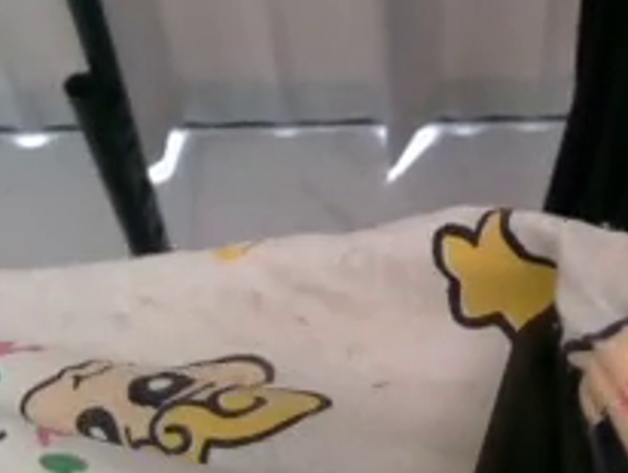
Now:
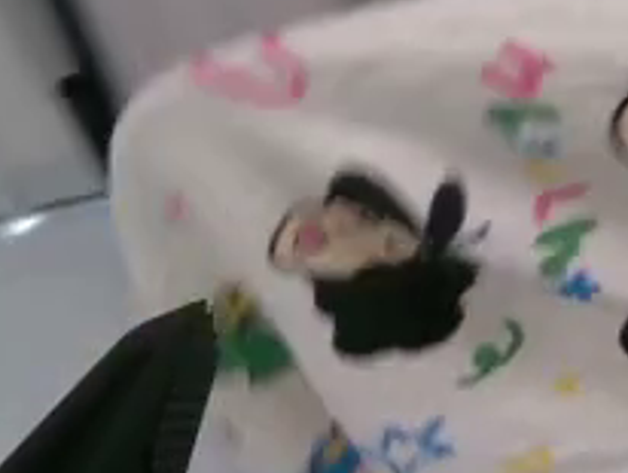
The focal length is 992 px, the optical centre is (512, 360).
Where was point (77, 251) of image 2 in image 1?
[68, 180]
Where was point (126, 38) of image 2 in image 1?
out of view
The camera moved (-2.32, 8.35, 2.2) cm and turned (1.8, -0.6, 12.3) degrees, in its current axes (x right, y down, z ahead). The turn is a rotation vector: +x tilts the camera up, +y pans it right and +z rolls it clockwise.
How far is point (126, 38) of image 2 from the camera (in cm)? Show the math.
In image 1: out of view, so can't triangulate
Estimated depth ≈ 137.8 cm
